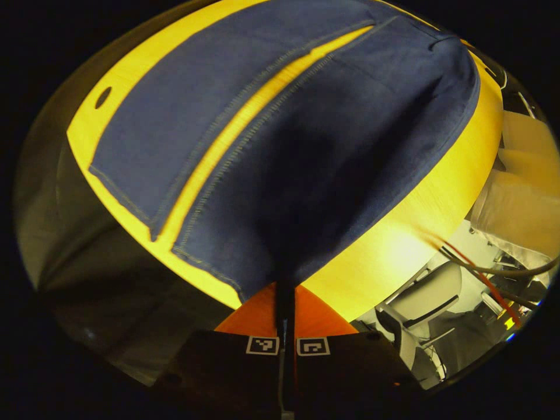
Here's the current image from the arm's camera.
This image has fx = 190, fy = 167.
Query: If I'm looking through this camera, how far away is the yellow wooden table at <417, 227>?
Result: Somewhere near 0.202 m.
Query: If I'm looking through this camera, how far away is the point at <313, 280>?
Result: Somewhere near 0.245 m.
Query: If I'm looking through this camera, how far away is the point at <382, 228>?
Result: Somewhere near 0.205 m.
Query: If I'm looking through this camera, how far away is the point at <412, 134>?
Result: Somewhere near 0.134 m.
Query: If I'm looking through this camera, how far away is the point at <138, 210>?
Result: Somewhere near 0.209 m.
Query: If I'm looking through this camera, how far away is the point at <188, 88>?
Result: Somewhere near 0.142 m.
